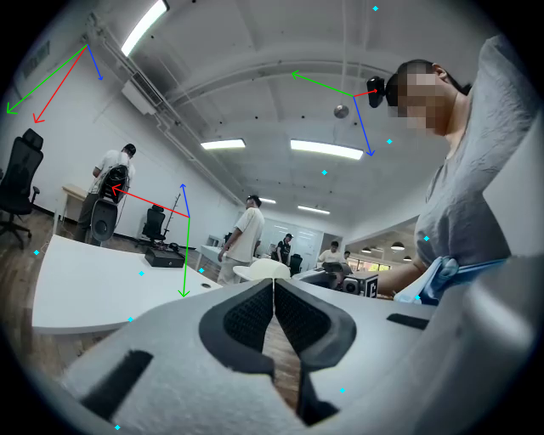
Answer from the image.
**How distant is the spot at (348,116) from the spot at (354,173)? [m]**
around 1.75 m

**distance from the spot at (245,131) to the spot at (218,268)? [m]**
around 3.69 m

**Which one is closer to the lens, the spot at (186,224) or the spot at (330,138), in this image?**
the spot at (330,138)

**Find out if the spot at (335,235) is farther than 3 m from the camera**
yes

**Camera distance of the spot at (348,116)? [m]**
around 1.70 m

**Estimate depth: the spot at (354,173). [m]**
around 3.08 m

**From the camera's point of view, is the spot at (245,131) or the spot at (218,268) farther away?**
the spot at (218,268)

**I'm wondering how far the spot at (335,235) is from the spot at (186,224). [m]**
around 5.58 m

